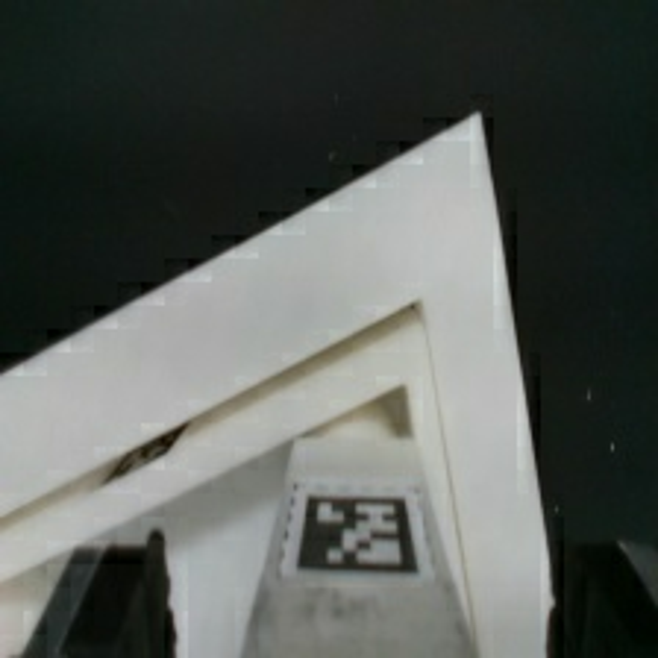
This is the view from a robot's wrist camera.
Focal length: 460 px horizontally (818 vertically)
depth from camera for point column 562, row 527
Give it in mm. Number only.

144

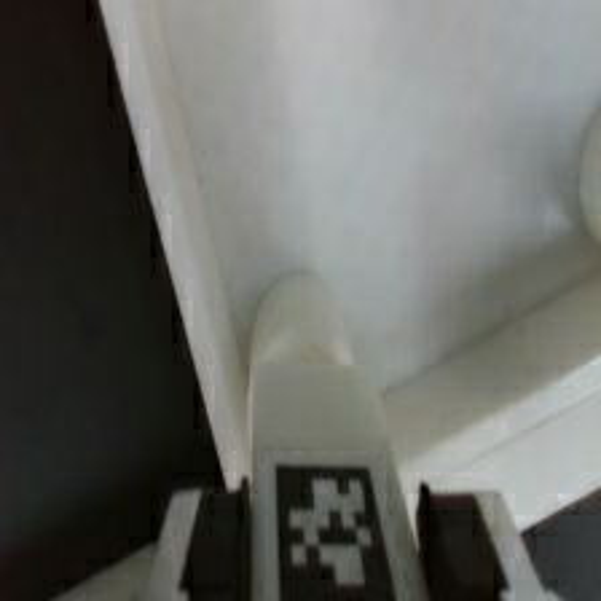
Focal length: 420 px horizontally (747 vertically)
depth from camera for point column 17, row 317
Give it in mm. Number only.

141

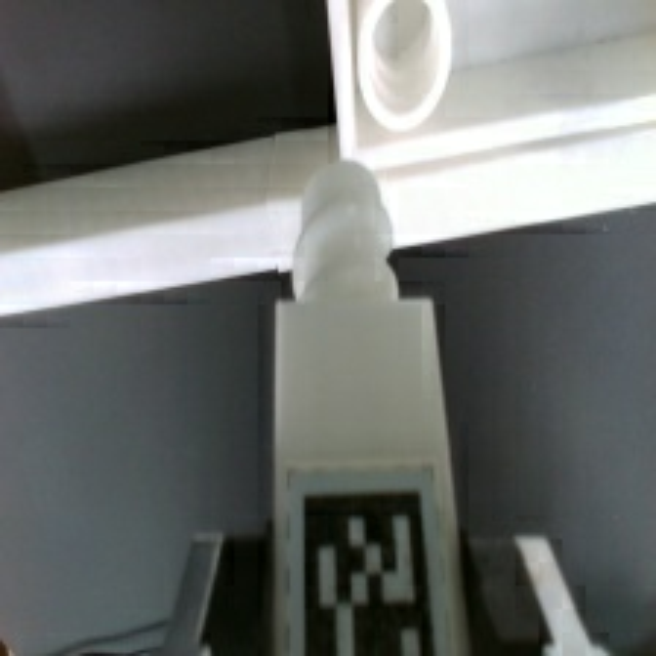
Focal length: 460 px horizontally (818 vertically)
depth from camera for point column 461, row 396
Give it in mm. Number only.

282

